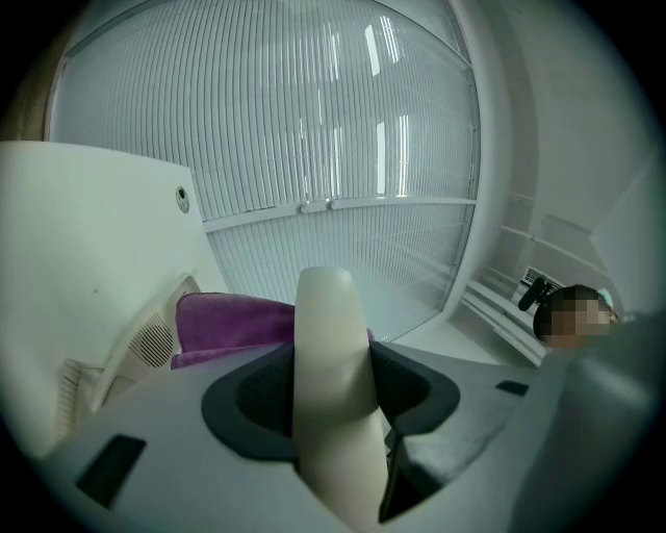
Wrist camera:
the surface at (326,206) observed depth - 20.8 inches
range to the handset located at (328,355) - 3.7 inches
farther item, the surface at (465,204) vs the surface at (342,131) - the surface at (465,204)
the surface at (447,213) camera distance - 34.3 inches
